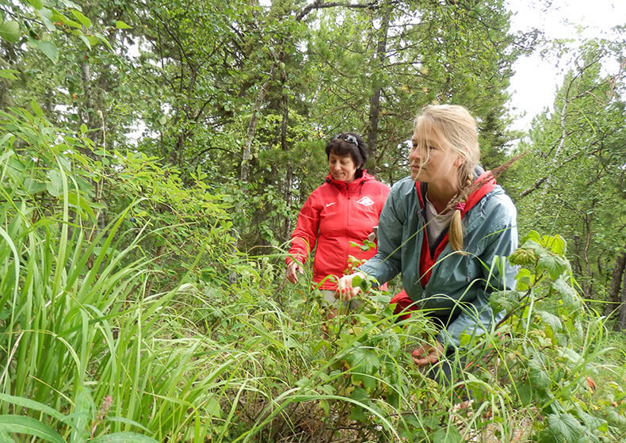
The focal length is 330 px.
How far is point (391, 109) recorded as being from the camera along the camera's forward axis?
23.7 ft

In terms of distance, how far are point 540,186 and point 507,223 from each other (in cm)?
816

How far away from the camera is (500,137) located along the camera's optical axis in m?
14.5

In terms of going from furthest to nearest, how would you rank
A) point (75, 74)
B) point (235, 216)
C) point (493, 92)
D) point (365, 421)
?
point (493, 92) > point (235, 216) > point (75, 74) > point (365, 421)

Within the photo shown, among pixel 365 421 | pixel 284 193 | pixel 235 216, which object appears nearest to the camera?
pixel 365 421

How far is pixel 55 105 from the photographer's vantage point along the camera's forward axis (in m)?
9.93

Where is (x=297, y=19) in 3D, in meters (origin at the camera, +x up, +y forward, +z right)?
(3.44, 5.60, -0.26)

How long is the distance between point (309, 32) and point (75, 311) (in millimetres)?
6045

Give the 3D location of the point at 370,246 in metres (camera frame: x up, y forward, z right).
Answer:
(-0.11, 1.48, 0.26)

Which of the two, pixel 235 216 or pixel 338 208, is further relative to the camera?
pixel 235 216

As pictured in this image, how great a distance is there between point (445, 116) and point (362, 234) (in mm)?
1496

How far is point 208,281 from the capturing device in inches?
92.6

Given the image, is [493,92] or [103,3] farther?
[493,92]

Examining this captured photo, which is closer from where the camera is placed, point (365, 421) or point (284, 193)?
point (365, 421)

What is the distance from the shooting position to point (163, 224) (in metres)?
2.84

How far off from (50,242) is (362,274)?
0.97 meters

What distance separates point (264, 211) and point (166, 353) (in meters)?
6.06

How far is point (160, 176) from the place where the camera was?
2234 millimetres

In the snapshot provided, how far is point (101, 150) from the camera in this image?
70.7 inches

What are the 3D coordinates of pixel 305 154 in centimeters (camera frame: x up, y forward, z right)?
(125, 613, -14)

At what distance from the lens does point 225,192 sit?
478cm

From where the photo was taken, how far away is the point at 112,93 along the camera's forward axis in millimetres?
4426

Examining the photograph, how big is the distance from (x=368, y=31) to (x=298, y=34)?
2.54 m
